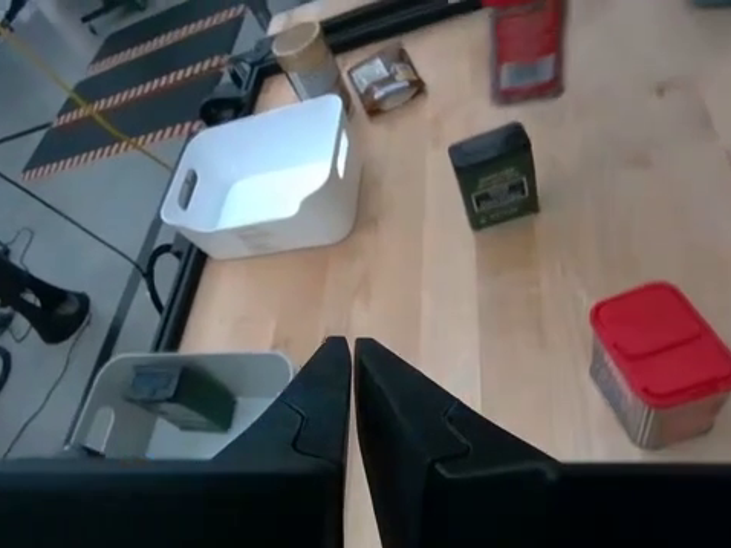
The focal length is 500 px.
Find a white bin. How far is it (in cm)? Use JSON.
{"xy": [262, 198], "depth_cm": 58.6}
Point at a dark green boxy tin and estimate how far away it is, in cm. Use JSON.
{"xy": [493, 163], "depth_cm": 37.7}
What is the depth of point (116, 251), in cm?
222.2
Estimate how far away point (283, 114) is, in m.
0.537
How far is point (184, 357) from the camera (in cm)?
39.4
